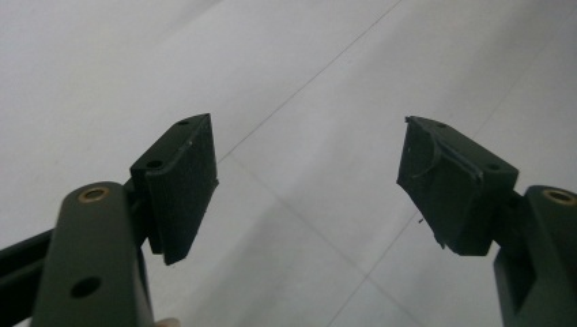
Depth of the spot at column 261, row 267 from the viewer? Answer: 0.136 meters
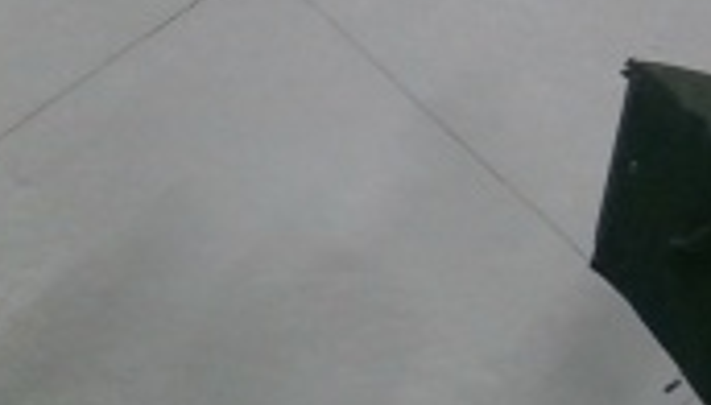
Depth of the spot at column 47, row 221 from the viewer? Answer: 0.127 meters
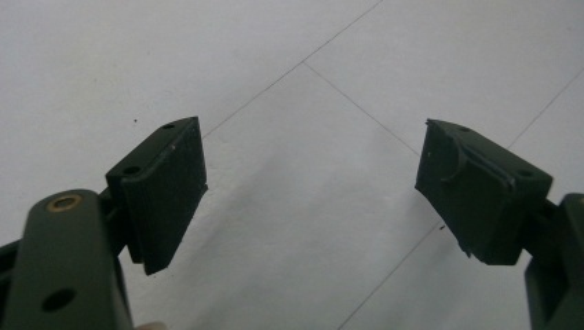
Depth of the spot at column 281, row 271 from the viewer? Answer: 0.110 meters
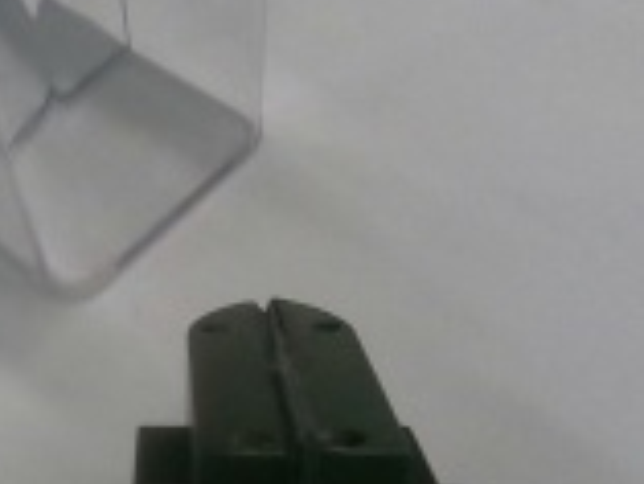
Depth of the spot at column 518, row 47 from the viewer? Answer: 0.215 meters
